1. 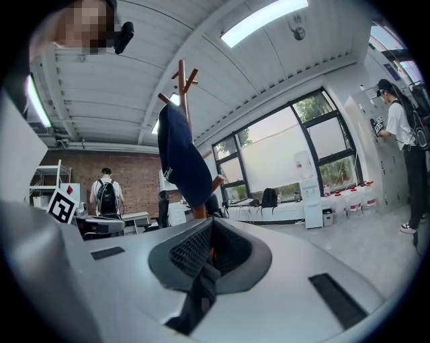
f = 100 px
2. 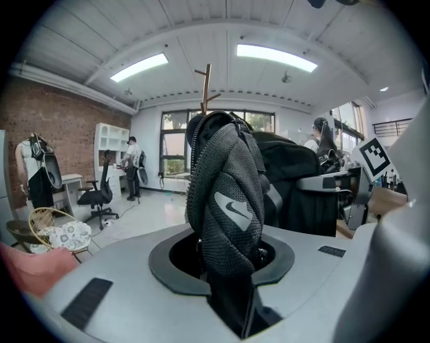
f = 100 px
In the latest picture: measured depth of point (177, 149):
2.91 m
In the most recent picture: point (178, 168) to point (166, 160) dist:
0.49 m
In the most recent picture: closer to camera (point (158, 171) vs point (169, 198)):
Point (169, 198)
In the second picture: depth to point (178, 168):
2.95 m
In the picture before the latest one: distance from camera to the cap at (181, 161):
0.19 m
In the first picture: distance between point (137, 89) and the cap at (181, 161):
2.11 m
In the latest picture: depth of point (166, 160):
2.96 m
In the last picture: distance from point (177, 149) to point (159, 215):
1.96 m
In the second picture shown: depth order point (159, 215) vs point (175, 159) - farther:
Point (175, 159)
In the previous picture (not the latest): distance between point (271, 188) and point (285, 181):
0.36 m
